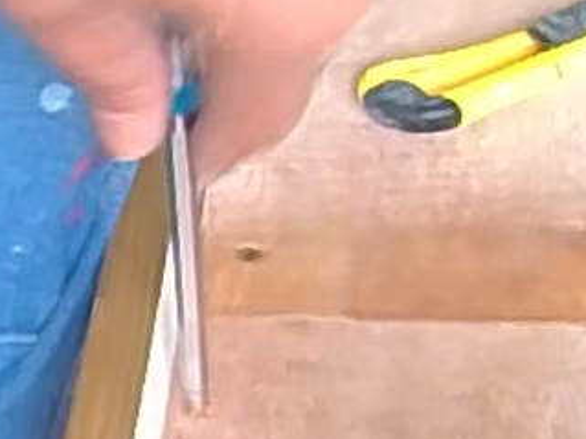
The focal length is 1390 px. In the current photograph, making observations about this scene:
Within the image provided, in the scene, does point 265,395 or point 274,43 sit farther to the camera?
point 265,395

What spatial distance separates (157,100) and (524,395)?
15.0 centimetres

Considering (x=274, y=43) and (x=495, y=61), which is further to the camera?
(x=495, y=61)

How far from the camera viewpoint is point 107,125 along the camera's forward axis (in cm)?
29.3

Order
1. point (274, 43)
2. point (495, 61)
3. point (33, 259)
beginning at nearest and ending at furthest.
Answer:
point (274, 43)
point (33, 259)
point (495, 61)

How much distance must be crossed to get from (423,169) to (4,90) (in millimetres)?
151

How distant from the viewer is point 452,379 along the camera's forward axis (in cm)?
38.6

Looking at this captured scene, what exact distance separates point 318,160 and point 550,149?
0.245ft

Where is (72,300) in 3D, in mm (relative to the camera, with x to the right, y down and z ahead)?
(-63, 23, 393)

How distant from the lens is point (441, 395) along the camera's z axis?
38.2cm

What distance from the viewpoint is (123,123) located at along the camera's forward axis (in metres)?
0.291

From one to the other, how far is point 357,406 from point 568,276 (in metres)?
0.079

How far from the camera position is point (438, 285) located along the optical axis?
1.352 feet

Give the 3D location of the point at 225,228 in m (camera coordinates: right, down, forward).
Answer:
(-0.021, 0.003, 0.433)

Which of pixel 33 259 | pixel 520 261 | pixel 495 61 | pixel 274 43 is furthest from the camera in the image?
pixel 495 61

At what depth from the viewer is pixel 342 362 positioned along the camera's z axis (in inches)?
15.46

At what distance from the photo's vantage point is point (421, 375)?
0.389 meters

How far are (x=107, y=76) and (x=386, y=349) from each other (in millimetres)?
152

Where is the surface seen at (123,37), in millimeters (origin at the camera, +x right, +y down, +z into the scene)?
(-33, -35, 265)

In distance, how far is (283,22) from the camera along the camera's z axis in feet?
0.762

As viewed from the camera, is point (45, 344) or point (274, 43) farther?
point (45, 344)

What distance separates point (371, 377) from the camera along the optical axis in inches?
15.29

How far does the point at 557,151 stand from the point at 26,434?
18.9 cm
